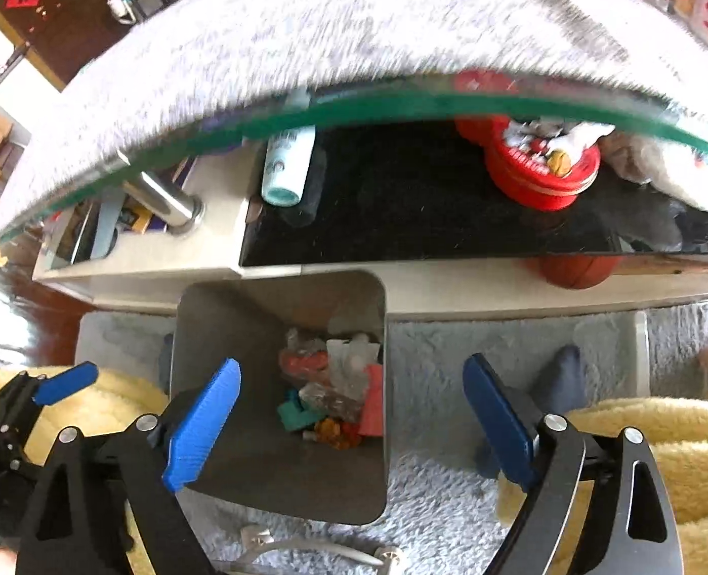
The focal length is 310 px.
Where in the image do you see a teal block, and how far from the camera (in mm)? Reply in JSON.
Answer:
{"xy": [296, 415], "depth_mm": 402}

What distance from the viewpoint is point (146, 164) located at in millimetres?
111

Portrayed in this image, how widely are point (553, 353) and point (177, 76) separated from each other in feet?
1.662

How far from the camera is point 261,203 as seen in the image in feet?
0.965

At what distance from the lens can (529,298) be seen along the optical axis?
35.6 centimetres

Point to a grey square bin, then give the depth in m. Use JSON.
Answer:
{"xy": [228, 319], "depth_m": 0.313}

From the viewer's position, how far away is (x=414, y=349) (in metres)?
0.425

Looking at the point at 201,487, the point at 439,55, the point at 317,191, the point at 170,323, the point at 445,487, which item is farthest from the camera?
the point at 170,323

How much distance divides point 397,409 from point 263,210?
1.012 feet

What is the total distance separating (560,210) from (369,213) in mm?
177

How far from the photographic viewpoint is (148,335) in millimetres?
535

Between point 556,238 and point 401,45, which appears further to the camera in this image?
point 556,238

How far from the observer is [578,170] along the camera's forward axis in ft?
0.620

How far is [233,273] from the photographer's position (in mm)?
281

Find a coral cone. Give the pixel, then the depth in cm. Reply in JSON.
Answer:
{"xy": [373, 407], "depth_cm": 37.1}

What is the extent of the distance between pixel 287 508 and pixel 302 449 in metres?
0.201

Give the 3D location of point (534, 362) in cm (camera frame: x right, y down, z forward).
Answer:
(25.5, 10.8, 37.9)

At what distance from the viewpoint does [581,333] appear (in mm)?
372

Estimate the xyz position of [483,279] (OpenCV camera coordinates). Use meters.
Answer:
(0.163, -0.009, 0.371)

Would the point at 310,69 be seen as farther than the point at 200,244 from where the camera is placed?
No
